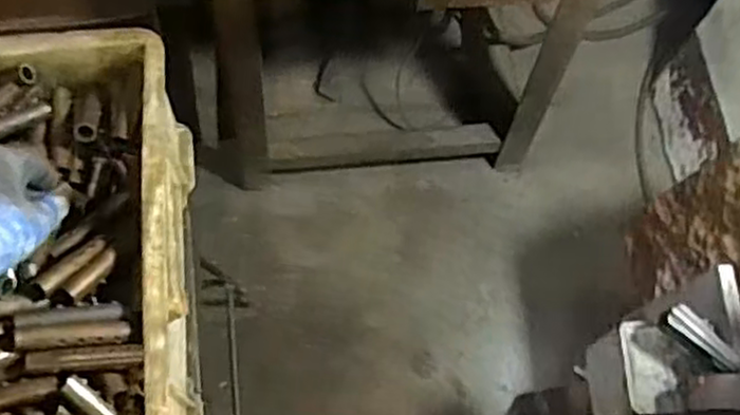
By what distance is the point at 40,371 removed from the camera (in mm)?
498

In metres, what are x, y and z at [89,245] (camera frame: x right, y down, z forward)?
(-0.209, 0.029, 0.567)

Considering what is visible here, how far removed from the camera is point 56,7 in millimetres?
1087

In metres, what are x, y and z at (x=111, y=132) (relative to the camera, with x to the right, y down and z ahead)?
(-0.206, -0.060, 0.608)

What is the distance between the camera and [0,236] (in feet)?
1.432

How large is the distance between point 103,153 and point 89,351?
0.173 metres

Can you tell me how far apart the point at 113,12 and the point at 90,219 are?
22.10 inches

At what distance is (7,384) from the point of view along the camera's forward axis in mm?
500

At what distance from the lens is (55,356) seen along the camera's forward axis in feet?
1.640

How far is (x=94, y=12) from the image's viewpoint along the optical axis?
1052 millimetres

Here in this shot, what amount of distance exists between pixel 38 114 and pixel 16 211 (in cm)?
17.8

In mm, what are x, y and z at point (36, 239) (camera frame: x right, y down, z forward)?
(-204, 19, 462)

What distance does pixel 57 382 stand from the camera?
50.1 cm

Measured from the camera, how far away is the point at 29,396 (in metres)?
0.499

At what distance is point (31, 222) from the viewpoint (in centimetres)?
45.6
